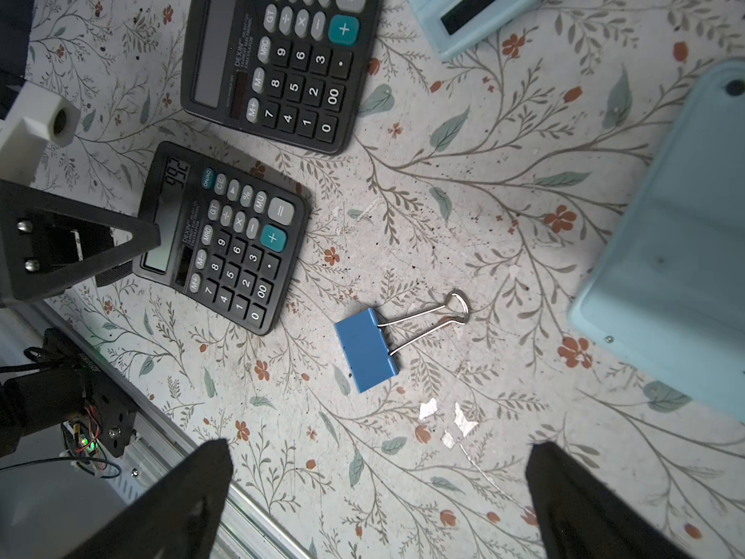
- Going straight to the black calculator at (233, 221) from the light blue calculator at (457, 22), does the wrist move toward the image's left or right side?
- left
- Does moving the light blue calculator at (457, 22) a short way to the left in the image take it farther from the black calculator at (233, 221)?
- no
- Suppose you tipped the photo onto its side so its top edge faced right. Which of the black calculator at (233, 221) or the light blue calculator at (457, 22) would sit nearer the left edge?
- the black calculator
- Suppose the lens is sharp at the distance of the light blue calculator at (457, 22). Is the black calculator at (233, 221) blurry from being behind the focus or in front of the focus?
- behind the focus
